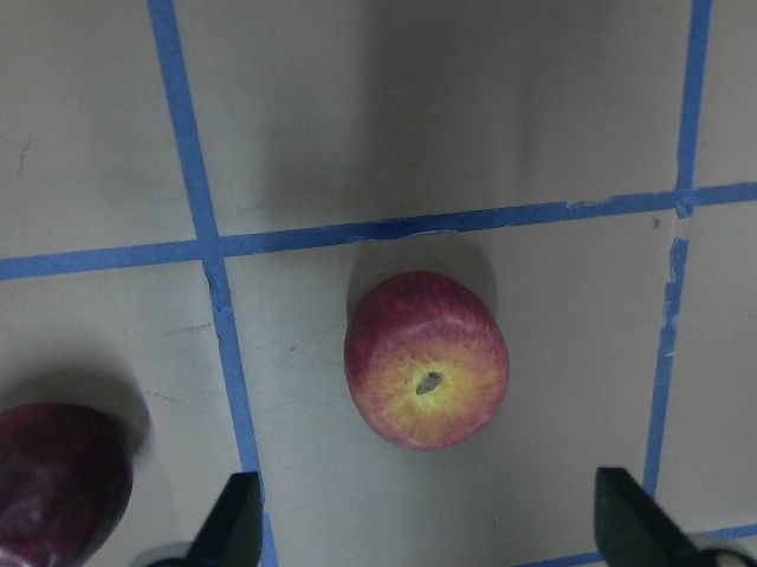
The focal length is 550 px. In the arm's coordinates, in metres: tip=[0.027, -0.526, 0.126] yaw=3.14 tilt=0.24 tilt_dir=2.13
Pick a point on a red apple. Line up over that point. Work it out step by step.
Red apple: pixel (427, 366)
Where the gripper would land: (392, 376)
Error right in the picture ~ 0.015 m
Error up in the picture ~ 0.003 m
Picture right, in the arm's axes = (cos(yaw), sin(yaw)) = (cos(3.14), sin(3.14)) = (-1.000, 0.002)
Picture up, in the arm's axes = (-sin(yaw), cos(yaw)) = (-0.002, -1.000)
Move = error right * picture right + error up * picture up = 0.015 * (-1.000, 0.002) + 0.003 * (-0.002, -1.000) = (-0.015, -0.003) m
Target = tip + move = (0.027, -0.526) + (-0.015, -0.003) = (0.012, -0.529) m
Length of the move = sqrt((-0.015)**2 + (-0.003)**2) = 0.015 m
Already lined up (within 0.02 m)? 0.015 < 0.02, so yes
